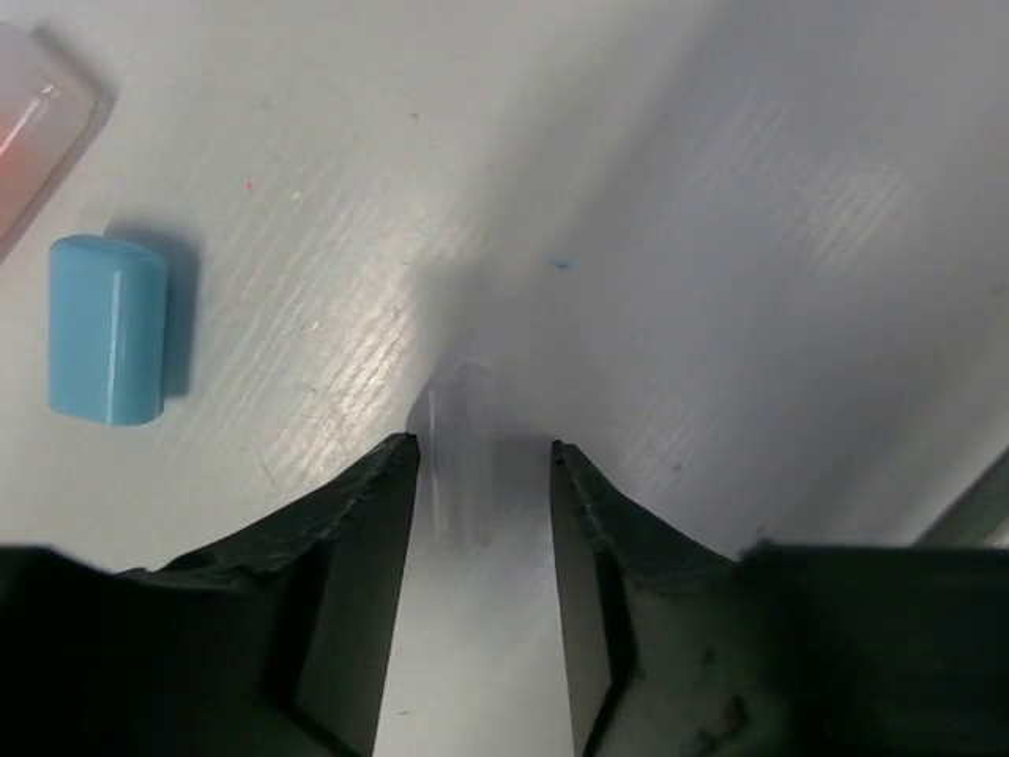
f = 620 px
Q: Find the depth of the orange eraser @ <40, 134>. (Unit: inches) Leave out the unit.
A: 5.1
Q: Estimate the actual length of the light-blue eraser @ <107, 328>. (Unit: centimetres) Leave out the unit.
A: 4.0
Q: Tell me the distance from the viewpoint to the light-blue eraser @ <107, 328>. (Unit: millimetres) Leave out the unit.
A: 131
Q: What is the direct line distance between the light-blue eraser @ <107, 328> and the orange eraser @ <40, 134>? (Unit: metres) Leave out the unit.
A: 0.044
